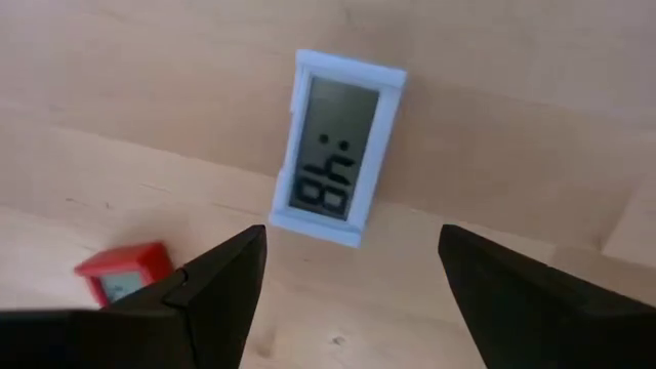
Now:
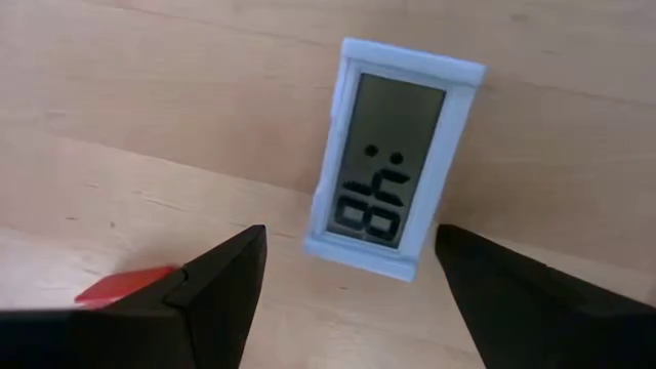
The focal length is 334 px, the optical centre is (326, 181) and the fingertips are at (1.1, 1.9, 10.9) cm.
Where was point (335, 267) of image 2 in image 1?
[296, 238]
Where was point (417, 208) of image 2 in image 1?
[360, 186]
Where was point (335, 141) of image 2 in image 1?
[294, 132]
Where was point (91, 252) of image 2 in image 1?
[88, 231]
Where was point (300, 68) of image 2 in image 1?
[268, 71]
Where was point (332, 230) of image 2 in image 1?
[294, 205]
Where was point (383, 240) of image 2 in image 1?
[336, 213]
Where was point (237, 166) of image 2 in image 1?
[215, 154]
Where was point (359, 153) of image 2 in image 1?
[314, 141]
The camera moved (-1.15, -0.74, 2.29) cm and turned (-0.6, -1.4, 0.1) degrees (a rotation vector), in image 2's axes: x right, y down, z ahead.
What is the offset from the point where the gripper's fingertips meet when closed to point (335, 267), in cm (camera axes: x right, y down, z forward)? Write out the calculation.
Match in image 1: (296, 238)
Lens distortion: small
With the camera's turn undone = (296, 238) rotated by (0.6, 1.4, -0.1) degrees = (304, 234)
Disparity in y = 234 - 267 = -33 px
Pixels from centre = 234 - 181 = 53 px
Depth = (focal length · move down - pixels from centre · move ahead) / disparity = (334 · (-0.74) - 53 · 2.29) / (-33) = (-247.16 - 121.37) / (-33) = -368.53 / (-33) = 11.2 cm
Right of the camera = (x - centre x) · depth / focal length = (335 - 326) · 11.2 / 334 = 0.3 cm
Down from the camera = (y - centre y) · depth / focal length = (267 - 181) · 11.2 / 334 = 2.9 cm
From the fingertips = (right, down, depth) - fingertips = (0.3, 2.9, 11.2) - (1.1, 1.9, 10.9) = (-0.8, 1.0, 0.3) cm
Between the fingers? maybe
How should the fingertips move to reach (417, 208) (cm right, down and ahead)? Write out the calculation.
Match in image 1: (360, 186)
Lens distortion: small
With the camera's turn undone = (360, 186) rotated by (0.6, 1.4, -0.1) degrees = (368, 182)
Disparity in x = 368 - 417 = -49 px
Pixels from centre = 368 - 326 = 42 px
Depth = (focal length · move right - pixels from centre · move ahead) / disparity = (334 · (-1.15) - 42 · 2.29) / (-49) = (-384.1 - 96.18) / (-49) = -480.28 / (-49) = 9.8 cm
Right of the camera = (x - centre x) · depth / focal length = (417 - 326) · 9.8 / 334 = 2.7 cm
Down from the camera = (y - centre y) · depth / focal length = (208 - 181) · 9.8 / 334 = 0.8 cm
From the fingertips = (right, down, depth) - fingertips = (2.7, 0.8, 9.8) - (1.1, 1.9, 10.9) = (1.6, -1.1, -1.1) cm
Between the fingers? maybe
